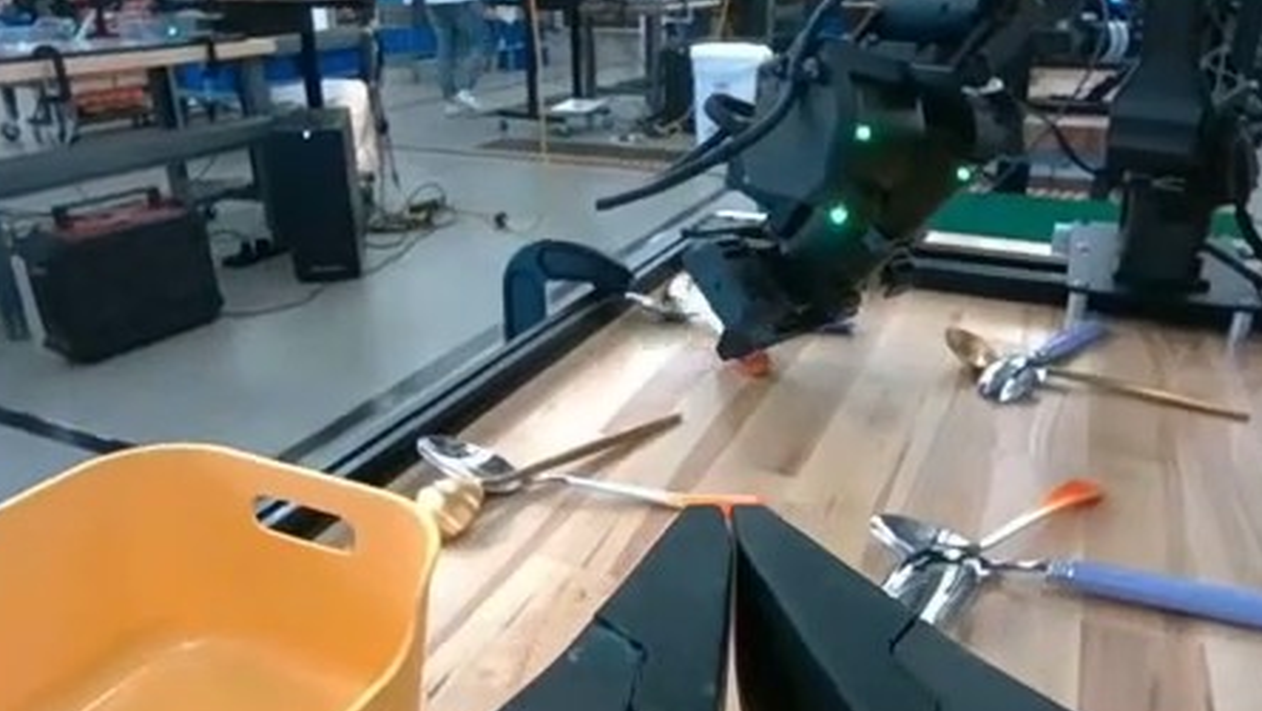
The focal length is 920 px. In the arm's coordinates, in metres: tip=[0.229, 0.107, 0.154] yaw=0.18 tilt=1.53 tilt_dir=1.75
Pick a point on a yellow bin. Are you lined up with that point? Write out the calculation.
Yellow bin: pixel (109, 612)
Spot straight below the gripper: below the picture
Gap right in the picture: about -0.203 m
Gap up in the picture: about 0.173 m
Picture right, in the arm's axes = (cos(yaw), sin(yaw)) = (cos(0.18), sin(0.18)) = (0.984, 0.179)
Picture up, in the arm's axes = (-sin(yaw), cos(yaw)) = (-0.179, 0.984)
Move = gap right * picture right + gap up * picture up = -0.203 * (0.984, 0.179) + 0.173 * (-0.179, 0.984) = (-0.231, 0.134) m
Goal = tip + move = (0.229, 0.107) + (-0.231, 0.134) = (-0.002, 0.241) m
Distance to move = sqrt((-0.231)^2 + 0.134^2) = 0.267 m
Lined up (within 0.02 m)? 0.267 >= 0.02, so no
